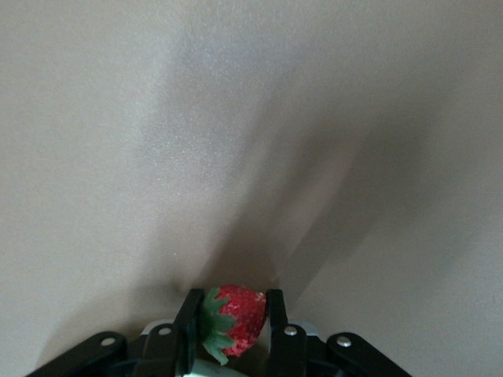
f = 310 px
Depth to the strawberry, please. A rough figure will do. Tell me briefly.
Around 14 centimetres.
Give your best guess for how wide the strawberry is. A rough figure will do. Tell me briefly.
My estimate is 3 centimetres.
